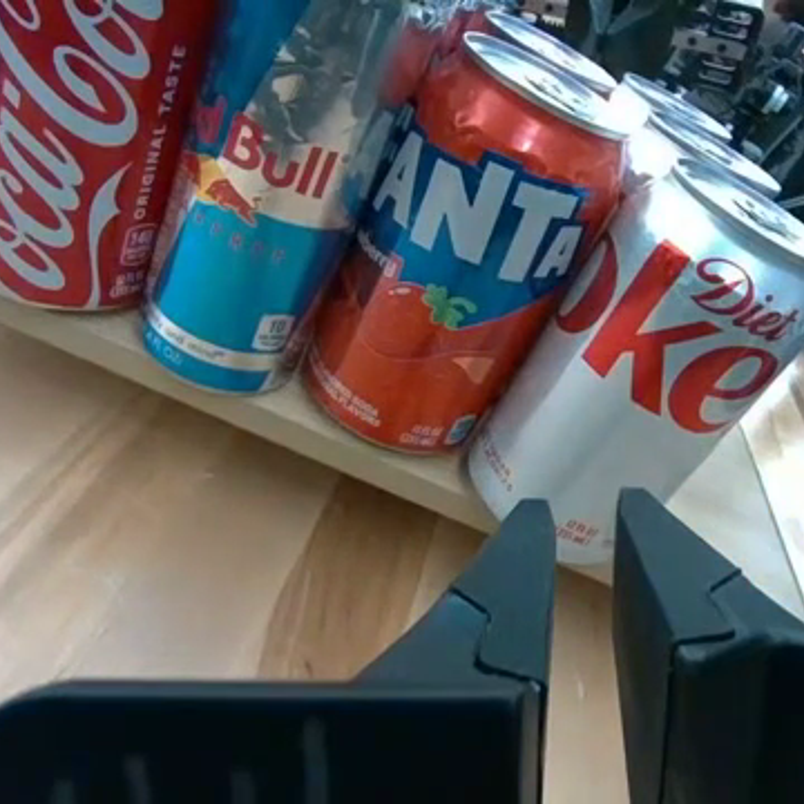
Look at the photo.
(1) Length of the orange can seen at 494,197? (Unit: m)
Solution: 0.129
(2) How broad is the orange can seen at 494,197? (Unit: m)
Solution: 0.064
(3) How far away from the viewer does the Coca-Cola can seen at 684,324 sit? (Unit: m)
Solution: 0.200
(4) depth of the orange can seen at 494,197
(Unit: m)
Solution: 0.196
